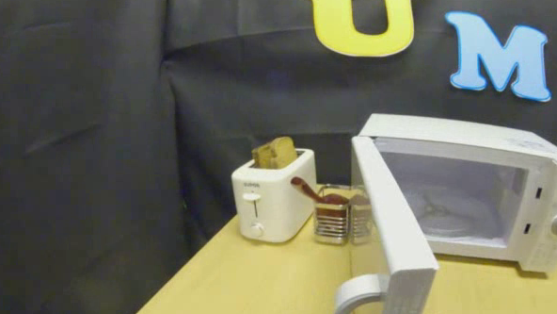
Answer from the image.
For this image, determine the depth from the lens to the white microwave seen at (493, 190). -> 582 millimeters
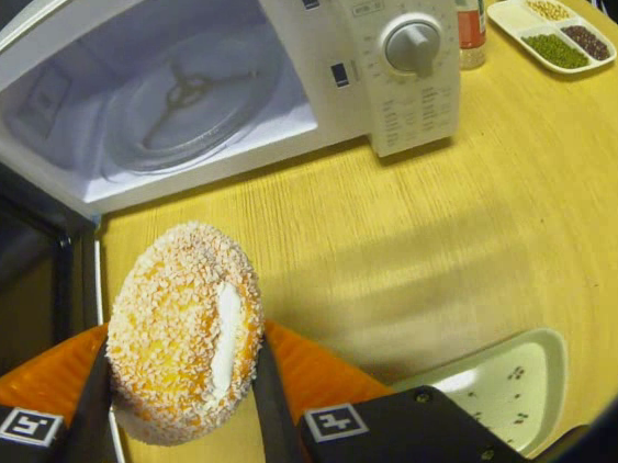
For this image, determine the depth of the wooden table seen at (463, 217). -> 278 millimeters
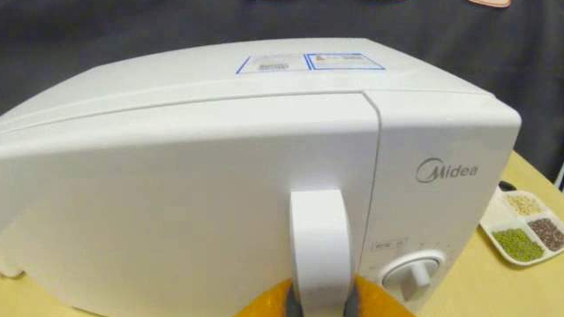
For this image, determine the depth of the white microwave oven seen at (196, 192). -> 119 millimeters
